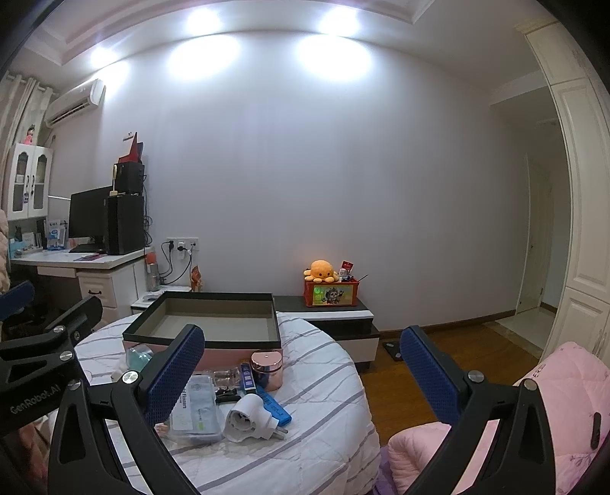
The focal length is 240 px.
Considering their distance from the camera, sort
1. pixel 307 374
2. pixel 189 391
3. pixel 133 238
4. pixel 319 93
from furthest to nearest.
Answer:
pixel 319 93 → pixel 133 238 → pixel 307 374 → pixel 189 391

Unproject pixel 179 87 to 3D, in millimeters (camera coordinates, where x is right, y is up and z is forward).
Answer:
(-921, 1323, 1251)

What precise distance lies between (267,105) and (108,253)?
1.445m

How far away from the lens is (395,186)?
1.586m

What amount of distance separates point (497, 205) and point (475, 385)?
262.1 cm

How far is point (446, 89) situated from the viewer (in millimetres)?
1445

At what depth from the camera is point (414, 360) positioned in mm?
88

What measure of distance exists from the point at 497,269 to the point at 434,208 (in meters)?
1.157

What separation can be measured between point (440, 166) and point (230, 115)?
1680 mm

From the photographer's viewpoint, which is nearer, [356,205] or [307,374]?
[307,374]

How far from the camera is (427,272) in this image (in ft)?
5.751

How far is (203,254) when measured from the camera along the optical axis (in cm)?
152.2

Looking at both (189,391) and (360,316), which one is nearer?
(189,391)

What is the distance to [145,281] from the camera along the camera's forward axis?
52.79 inches

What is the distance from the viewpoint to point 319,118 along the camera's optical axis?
143.3cm

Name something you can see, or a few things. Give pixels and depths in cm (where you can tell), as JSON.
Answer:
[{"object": "orange plush octopus", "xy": [320, 271], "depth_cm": 142.7}, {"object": "white plug adapter", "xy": [250, 417], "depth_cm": 20.8}, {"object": "clear dental flosser box", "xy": [196, 409]}, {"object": "rose-gold jar", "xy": [267, 369], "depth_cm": 30.5}, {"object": "low black-and-white cabinet", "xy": [343, 320], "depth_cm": 131.2}]

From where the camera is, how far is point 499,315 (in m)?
2.002

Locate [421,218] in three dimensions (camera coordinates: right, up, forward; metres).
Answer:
(0.955, 0.335, 1.658)
